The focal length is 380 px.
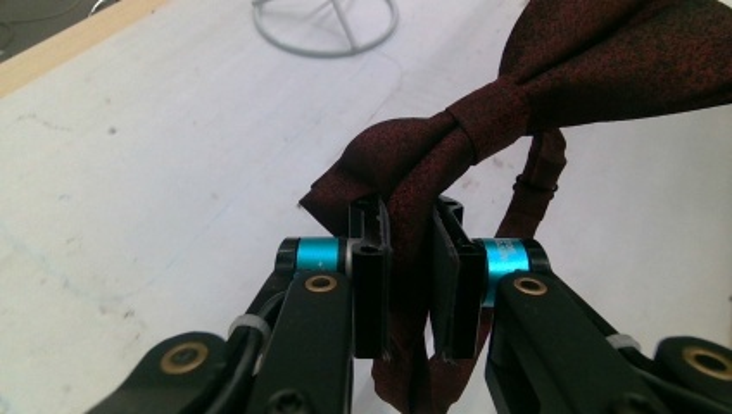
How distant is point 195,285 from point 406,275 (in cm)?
16.9

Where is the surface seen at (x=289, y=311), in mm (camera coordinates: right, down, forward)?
(-13, 17, 62)

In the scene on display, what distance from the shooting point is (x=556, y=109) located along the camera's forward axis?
0.085m

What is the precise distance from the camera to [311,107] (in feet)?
0.971

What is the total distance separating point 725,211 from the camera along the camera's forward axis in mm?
266

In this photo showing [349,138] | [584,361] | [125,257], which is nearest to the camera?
[584,361]

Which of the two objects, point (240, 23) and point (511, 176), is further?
point (240, 23)

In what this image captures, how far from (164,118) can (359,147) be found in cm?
24.9

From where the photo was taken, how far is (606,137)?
29.7 cm

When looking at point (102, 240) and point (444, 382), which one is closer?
point (444, 382)

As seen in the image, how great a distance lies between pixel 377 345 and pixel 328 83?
27.0cm

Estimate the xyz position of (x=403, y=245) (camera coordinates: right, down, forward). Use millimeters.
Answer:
(9, 9, 91)

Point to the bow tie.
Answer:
(553, 78)

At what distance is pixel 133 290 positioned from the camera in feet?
0.705

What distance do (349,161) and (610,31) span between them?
65 millimetres

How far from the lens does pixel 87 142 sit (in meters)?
0.268

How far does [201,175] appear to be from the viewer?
258mm

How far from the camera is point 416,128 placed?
92 mm
